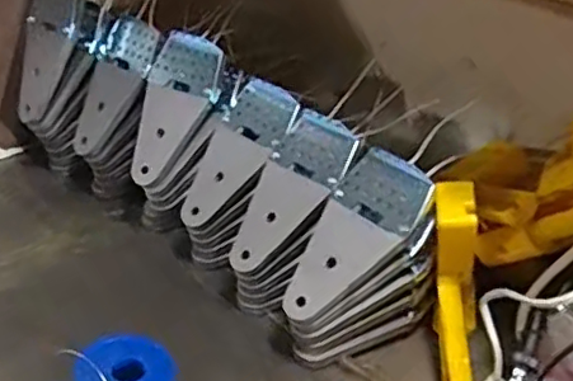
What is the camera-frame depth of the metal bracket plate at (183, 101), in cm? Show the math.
Opposite edges: (179, 30), (149, 187)
True size across the line of sight ~ 14.6 cm
Size in the image = sqrt((179 - 149)**2 + (187 - 30)**2) = 160 px
Focal length ~ 710 px
Distance from the camera = focal length * true size / size in the image = 710 * 14.6 / 160 = 64.8 cm
